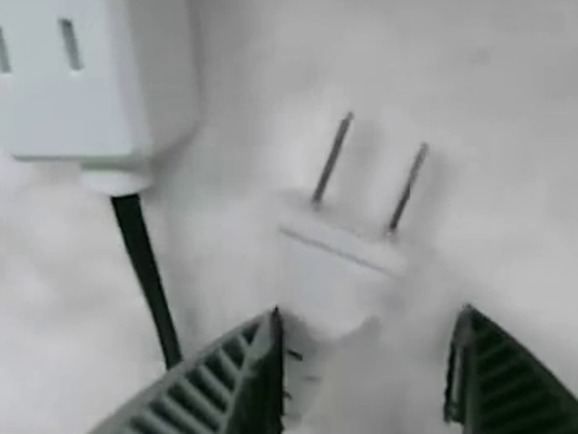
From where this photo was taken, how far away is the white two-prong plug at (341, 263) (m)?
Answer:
0.120
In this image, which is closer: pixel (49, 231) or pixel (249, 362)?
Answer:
pixel (249, 362)
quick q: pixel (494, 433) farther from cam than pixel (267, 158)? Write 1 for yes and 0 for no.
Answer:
0
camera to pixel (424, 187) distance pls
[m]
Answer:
0.125
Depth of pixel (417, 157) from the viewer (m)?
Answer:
0.124
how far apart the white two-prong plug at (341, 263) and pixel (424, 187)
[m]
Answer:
0.019
